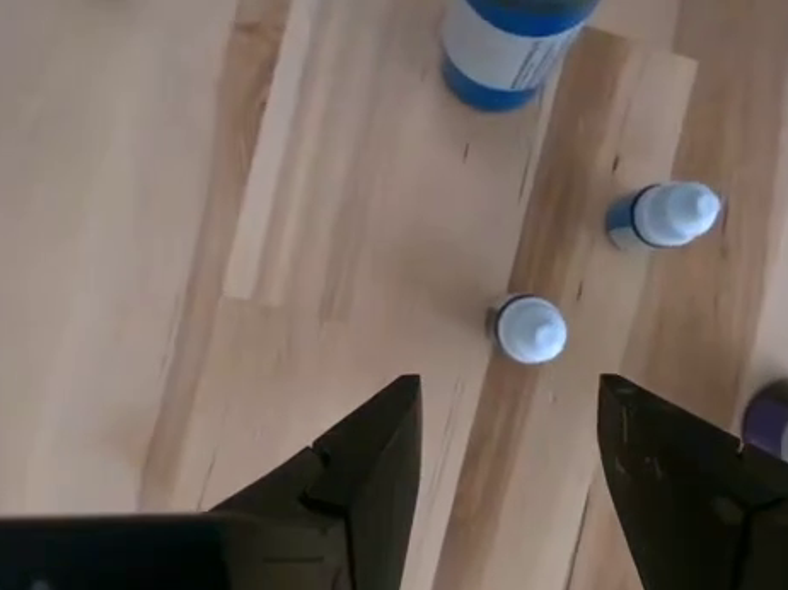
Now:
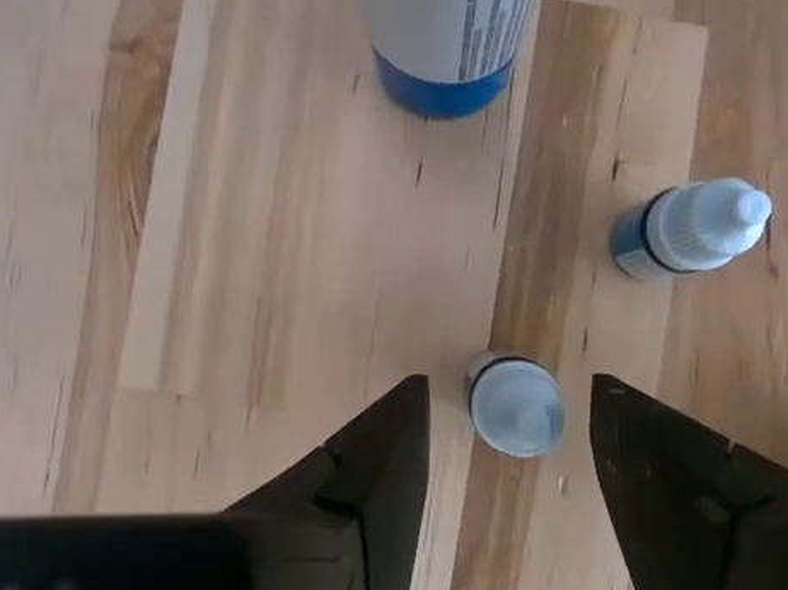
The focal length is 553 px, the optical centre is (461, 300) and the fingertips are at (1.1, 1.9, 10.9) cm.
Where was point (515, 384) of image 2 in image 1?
[533, 310]
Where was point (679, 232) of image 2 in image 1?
[658, 217]
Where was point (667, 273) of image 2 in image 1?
[646, 246]
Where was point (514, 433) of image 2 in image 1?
[527, 345]
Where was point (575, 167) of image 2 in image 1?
[584, 161]
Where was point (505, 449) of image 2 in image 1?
[518, 356]
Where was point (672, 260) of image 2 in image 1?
[650, 237]
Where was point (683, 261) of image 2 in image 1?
[658, 239]
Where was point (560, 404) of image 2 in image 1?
[563, 327]
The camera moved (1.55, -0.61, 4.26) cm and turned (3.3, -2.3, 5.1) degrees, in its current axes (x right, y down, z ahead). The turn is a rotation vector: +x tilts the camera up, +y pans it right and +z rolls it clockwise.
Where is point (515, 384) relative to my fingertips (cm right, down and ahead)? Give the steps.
In image 1: (533, 310)
Lens distortion: small
Without the rotation = (533, 310) rotated by (-3.3, 2.3, -5.1) degrees = (558, 335)
Disparity in y = 335 - 384 = -49 px
Pixels from centre = 335 - 300 = 35 px
Depth = (focal length · move down - pixels from centre · move ahead) / disparity = (553 · (-0.61) - 35 · 4.26) / (-49) = (-337.33 - 149.1) / (-49) = -486.43 / (-49) = 9.9 cm
Right of the camera = (x - centre x) · depth / focal length = (515 - 461) · 9.9 / 553 = 1.0 cm
Down from the camera = (y - centre y) · depth / focal length = (384 - 300) · 9.9 / 553 = 1.5 cm
Offset = (right, down, depth) - fingertips = (1.0, 1.5, 9.9) - (1.1, 1.9, 10.9) = (-0.1, -0.4, -1.0) cm
Between the fingers? yes
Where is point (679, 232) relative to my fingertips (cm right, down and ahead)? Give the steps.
In image 1: (658, 217)
Lens distortion: small
Without the rotation = (658, 217) rotated by (-3.3, 2.3, -5.1) degrees = (675, 230)
Disparity in x = 675 - 679 = -4 px, too small to triangulate
Estimated depth ≈ 10.3 cm
Right of the camera = (x - centre x) · depth / focal length = (679 - 461) · 10.3 / 553 = 4.1 cm
Down from the camera = (y - centre y) · depth / focal length = (232 - 300) · 10.3 / 553 = -1.3 cm
Offset = (right, down, depth) - fingertips = (4.1, -1.3, 10.3) - (1.1, 1.9, 10.9) = (3.0, -3.2, -0.6) cm
Between the fingers? no
